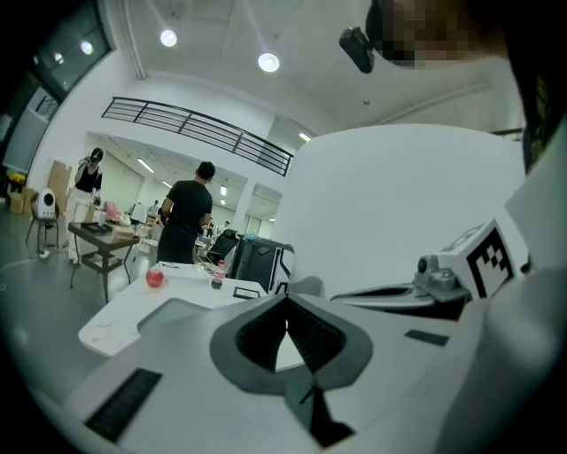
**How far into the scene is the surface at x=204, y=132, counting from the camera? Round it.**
268 cm.

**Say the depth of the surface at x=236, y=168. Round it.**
292 cm.

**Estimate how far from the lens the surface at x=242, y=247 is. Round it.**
216 cm.

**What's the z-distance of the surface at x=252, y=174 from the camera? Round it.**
305 cm.

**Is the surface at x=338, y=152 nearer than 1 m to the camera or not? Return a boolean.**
False

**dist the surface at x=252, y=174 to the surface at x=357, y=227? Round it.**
268 cm.

